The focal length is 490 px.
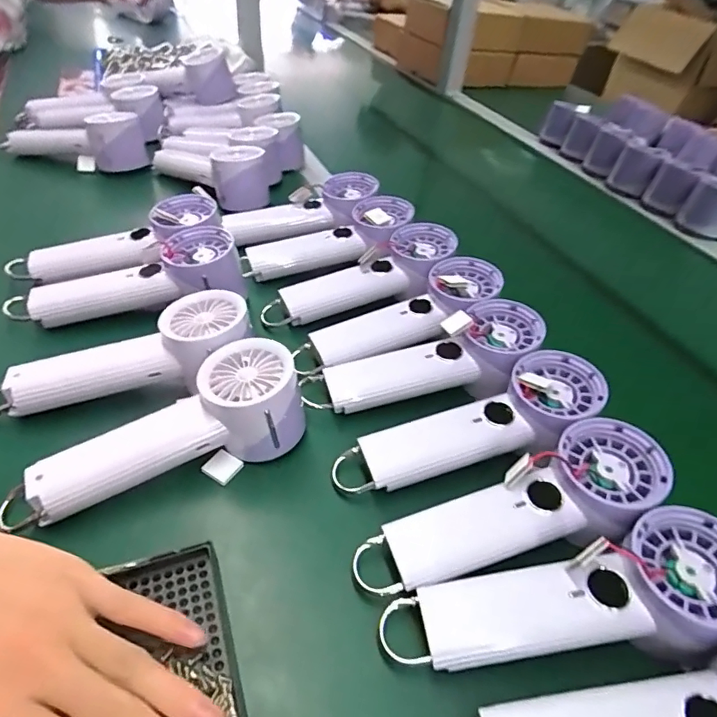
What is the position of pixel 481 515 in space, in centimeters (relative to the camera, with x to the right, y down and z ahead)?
(7.4, 9.5, 30.0)

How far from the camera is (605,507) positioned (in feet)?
0.94

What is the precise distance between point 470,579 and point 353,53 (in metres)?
1.64

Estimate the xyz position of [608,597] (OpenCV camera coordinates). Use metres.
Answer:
(0.131, 0.126, 0.260)

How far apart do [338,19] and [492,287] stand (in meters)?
1.59

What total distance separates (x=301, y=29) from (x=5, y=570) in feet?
6.50

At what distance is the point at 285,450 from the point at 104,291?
22.5 cm

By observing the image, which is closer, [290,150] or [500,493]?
[500,493]

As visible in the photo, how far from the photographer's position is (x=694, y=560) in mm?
269

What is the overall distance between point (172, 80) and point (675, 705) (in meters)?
0.91

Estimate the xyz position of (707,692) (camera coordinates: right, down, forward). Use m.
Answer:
(0.162, 0.155, 0.230)

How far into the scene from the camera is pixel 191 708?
21.8cm

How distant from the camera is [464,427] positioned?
344mm

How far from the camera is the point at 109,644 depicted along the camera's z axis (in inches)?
8.79

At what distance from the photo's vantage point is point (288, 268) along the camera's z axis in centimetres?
50.5

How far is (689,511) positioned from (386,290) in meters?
0.29

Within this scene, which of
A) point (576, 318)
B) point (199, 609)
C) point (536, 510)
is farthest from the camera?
point (576, 318)

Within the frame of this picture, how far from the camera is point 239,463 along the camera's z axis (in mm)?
344

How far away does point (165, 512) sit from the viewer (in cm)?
32.7

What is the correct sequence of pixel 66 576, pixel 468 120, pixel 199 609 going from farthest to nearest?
pixel 468 120 → pixel 199 609 → pixel 66 576

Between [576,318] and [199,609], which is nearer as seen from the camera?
[199,609]

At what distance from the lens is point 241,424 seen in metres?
0.33

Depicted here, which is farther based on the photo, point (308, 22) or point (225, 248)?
point (308, 22)
